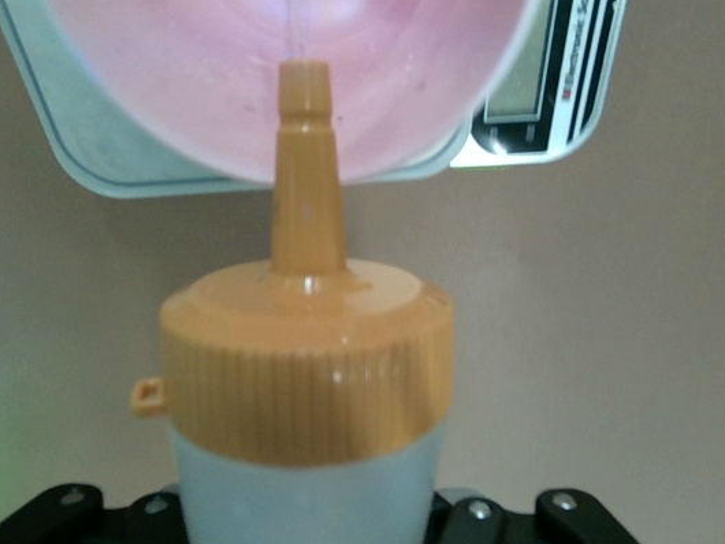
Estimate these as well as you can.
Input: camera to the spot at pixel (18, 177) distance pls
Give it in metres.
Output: about 0.226 m
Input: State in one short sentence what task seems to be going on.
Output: A robot or hand-held gripper seems to be dispensing liquid from a squeeze bottle into a container on a scale.
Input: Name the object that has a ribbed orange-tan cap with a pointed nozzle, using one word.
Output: Bottle
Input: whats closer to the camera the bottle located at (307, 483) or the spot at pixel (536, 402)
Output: the bottle located at (307, 483)
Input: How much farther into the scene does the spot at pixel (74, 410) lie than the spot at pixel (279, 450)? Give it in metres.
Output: about 0.245 m
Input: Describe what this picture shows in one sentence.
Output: A gripper holds a translucent squeeze bottle with an orange-tan nozzle cap, its tip over a pink round container on a digital scale.
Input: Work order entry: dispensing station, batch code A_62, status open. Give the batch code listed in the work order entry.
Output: A_62
